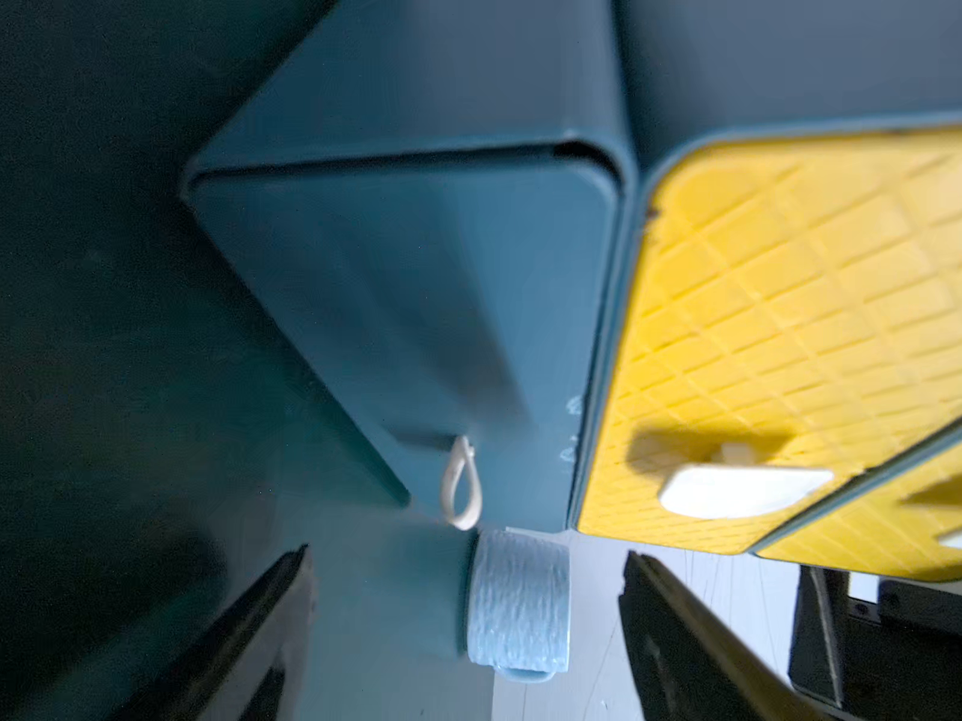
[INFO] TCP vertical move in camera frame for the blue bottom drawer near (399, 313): up
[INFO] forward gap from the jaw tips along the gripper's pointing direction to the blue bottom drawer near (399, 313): 1 cm
